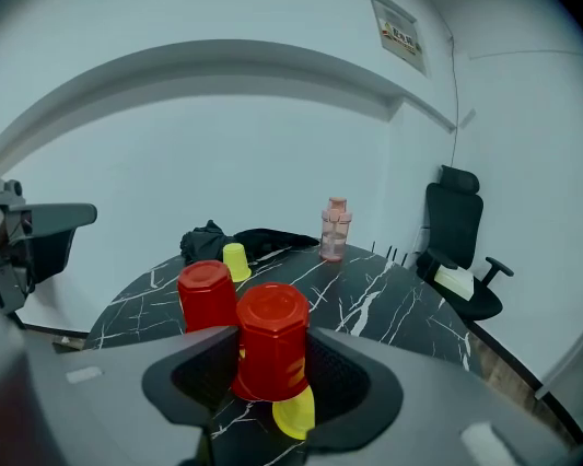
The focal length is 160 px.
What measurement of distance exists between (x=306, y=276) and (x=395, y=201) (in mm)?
845

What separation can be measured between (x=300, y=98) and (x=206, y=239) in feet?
2.398

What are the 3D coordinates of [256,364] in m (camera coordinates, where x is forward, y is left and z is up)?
(0.091, 0.022, -0.090)

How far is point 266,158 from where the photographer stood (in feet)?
2.273

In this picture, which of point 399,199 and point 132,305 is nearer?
point 132,305

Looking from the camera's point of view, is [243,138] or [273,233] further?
[243,138]

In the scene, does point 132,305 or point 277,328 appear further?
point 132,305

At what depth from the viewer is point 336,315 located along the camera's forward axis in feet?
0.923

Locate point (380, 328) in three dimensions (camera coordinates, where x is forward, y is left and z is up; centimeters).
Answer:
(24.8, -16.0, -16.4)

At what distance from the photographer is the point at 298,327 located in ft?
0.303

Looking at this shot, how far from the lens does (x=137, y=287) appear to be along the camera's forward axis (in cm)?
29.7

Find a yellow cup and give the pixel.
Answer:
(299, 412)

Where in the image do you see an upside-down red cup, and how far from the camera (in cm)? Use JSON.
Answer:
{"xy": [273, 340], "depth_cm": 8.7}

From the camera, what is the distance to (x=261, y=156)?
0.685 meters

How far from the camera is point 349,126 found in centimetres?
77.6

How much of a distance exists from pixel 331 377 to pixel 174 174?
2.574 feet

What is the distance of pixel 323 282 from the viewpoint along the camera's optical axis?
0.381 metres

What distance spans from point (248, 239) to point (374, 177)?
0.843 m

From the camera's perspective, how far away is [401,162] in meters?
0.841
